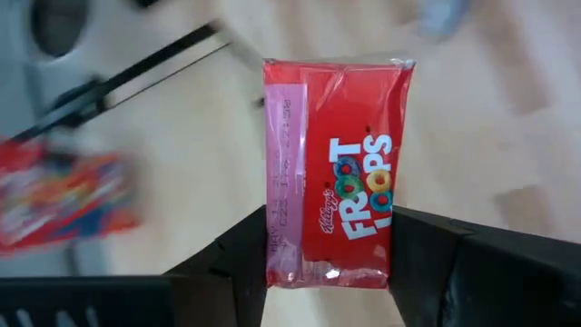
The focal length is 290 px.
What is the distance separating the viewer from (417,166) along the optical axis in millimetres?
350

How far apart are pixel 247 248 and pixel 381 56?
36.2cm

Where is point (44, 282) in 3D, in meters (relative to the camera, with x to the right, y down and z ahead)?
(-0.031, 0.014, 0.036)

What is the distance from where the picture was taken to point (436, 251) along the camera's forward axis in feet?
0.216

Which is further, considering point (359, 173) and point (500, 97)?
point (500, 97)

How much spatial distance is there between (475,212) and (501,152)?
0.237 ft

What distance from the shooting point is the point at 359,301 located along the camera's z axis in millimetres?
362

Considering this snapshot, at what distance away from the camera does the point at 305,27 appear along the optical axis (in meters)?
0.410

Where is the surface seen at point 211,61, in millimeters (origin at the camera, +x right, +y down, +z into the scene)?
(-110, -141, 393)

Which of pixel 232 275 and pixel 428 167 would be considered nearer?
pixel 232 275

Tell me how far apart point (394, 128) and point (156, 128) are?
1.194 feet

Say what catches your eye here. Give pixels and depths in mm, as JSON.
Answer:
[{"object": "red cereal box", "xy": [336, 173], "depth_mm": 82}]

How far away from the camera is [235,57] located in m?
0.388

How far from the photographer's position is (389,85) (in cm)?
8.0

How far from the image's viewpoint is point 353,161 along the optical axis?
0.267 feet

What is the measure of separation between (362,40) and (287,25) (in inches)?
4.42

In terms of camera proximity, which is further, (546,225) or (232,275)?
(546,225)

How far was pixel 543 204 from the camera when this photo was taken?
0.307m
